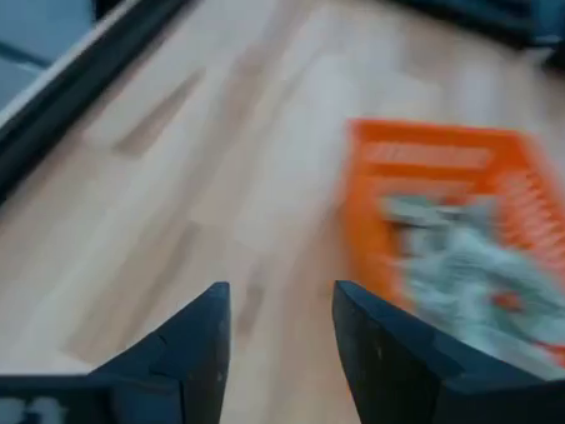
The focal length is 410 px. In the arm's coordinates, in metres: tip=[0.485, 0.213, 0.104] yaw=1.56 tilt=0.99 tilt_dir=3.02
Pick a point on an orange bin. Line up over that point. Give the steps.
Orange bin: at (453, 163)
Where the gripper would land: (236, 395)
Offset right in the image ≈ 0.126 m
Offset up in the image ≈ 0.130 m
Image right, in the arm's axes = (cos(yaw), sin(yaw)) = (cos(1.56), sin(1.56)) = (0.011, 1.000)
Image up, in the arm's axes = (-sin(yaw), cos(yaw)) = (-1.000, 0.011)
Move = offset right × image right + offset up × image up = 0.126 × (0.011, 1.000) + 0.130 × (-1.000, 0.011) = (-0.129, 0.127) m
New position = tip + move = (0.485, 0.213) + (-0.129, 0.127) = (0.356, 0.340) m
Distance to move = √((-0.129)² + 0.127²) = 0.181 m
Lined up to begin with (within 0.02 m)? 0.181 ≥ 0.02, so no
